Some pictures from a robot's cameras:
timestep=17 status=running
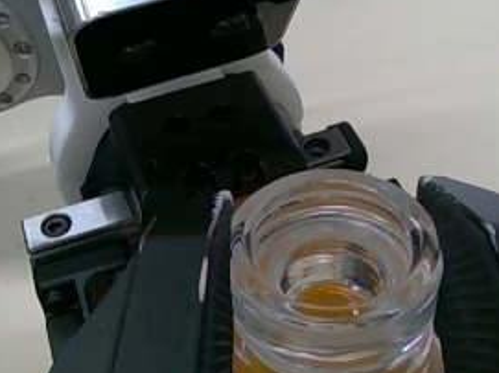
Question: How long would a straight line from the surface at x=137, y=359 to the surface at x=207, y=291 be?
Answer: Best guess: 1.0 cm.

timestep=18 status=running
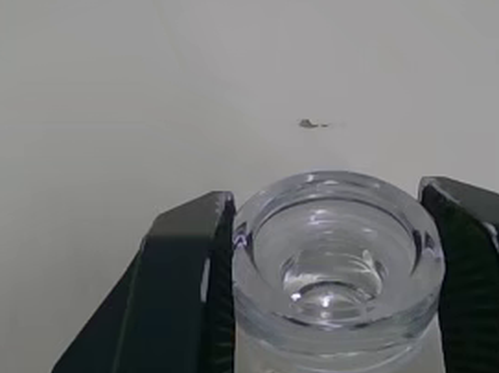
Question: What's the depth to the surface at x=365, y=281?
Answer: About 9.6 cm.

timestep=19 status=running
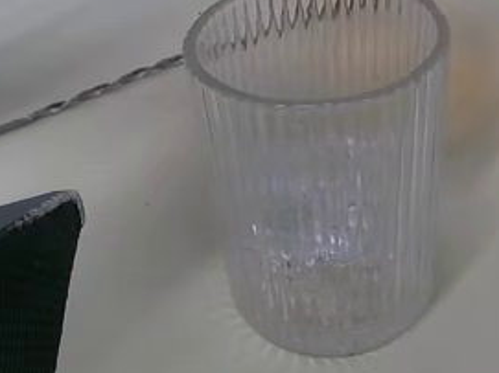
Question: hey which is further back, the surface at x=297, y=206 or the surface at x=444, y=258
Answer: I'd go with the surface at x=444, y=258.

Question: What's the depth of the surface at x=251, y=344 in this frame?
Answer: Somewhere near 22.7 cm.

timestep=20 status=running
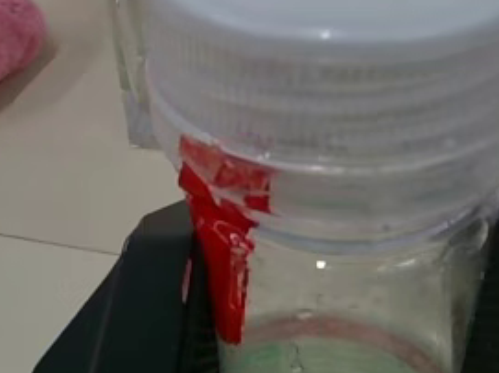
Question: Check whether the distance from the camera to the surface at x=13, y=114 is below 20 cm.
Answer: No.

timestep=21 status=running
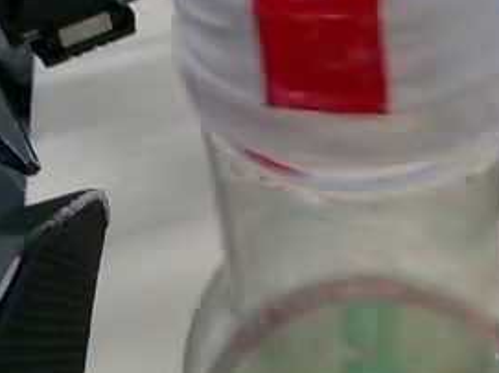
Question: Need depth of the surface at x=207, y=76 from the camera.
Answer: Roughly 6.9 cm from the viewpoint.

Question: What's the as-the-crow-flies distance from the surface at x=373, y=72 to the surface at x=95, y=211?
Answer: The distance is about 5.4 cm.

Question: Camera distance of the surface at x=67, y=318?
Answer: About 8.7 cm from the camera.

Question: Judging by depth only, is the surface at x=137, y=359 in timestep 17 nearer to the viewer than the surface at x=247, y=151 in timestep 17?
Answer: Yes.

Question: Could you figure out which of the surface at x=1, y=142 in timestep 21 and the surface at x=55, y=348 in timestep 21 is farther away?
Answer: The surface at x=1, y=142 in timestep 21 is more distant.

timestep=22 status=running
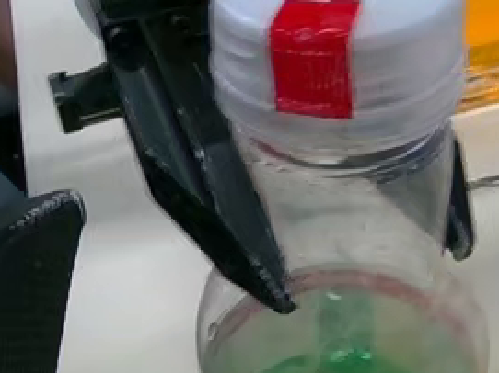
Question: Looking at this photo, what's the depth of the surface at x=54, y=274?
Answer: Somewhere near 8.8 cm.

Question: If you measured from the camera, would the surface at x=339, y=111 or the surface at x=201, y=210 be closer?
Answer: The surface at x=339, y=111, by the look of it.

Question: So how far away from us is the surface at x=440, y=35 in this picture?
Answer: It's 9.1 cm away.

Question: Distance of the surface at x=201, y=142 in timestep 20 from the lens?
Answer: 6.3 cm or so.

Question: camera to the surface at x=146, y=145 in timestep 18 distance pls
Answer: Close to 14.1 cm.

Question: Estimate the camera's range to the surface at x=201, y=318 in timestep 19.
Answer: Its depth is about 23.7 cm.

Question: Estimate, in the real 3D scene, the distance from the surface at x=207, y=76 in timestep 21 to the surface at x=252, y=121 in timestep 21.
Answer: About 0.6 cm, straight-line.

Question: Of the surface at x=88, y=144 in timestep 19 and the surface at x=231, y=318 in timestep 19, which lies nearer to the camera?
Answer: the surface at x=231, y=318 in timestep 19

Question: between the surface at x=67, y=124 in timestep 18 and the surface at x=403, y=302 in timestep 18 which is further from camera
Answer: My answer is the surface at x=67, y=124 in timestep 18.

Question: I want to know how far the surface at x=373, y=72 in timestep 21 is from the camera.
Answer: It's about 6.1 cm away.

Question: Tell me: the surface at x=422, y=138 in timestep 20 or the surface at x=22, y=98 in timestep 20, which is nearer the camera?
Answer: That would be the surface at x=422, y=138 in timestep 20.

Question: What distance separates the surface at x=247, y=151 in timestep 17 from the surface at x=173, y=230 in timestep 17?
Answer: They're about 7.1 cm apart.

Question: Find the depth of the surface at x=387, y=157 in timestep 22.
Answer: Looks like 10.1 cm.

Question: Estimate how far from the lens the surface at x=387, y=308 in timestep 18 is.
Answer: Roughly 8.3 cm from the viewpoint.

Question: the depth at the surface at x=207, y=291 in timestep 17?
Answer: It's 7.1 cm away.

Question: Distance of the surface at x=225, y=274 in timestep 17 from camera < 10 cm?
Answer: Yes.

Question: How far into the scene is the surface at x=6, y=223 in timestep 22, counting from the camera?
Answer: The depth is 8.2 cm.

